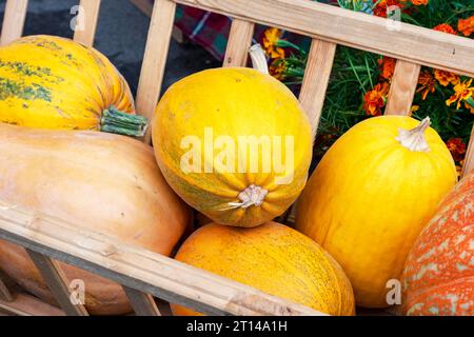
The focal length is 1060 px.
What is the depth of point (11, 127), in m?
1.475
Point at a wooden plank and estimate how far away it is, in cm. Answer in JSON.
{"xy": [316, 80], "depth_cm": 160.1}
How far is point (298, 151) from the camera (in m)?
1.373
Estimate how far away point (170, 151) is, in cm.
138.3
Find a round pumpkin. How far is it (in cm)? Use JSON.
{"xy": [376, 198], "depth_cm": 143.2}
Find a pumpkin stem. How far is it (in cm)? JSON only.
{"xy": [122, 122], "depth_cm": 156.9}
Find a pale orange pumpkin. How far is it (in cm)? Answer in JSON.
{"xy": [271, 264], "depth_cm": 137.6}
